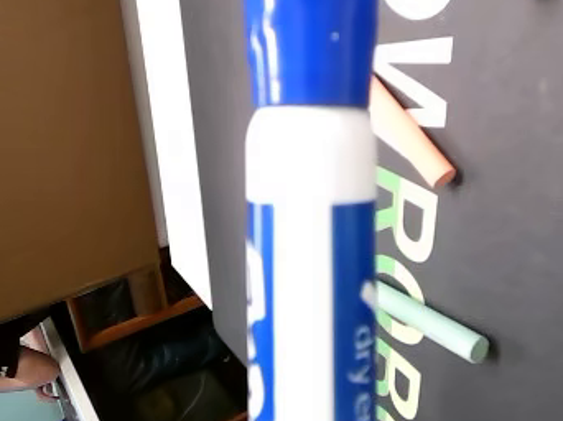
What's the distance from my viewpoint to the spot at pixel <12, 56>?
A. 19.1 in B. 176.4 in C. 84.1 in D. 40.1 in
A.
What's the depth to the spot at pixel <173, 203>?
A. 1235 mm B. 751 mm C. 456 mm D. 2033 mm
C.
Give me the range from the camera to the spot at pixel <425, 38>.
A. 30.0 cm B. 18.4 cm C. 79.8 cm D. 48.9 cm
B.
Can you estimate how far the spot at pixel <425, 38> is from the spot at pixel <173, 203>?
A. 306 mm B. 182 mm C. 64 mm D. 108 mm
A.
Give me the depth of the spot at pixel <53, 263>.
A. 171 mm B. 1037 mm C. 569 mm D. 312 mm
C.
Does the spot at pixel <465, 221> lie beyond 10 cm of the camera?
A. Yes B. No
A.
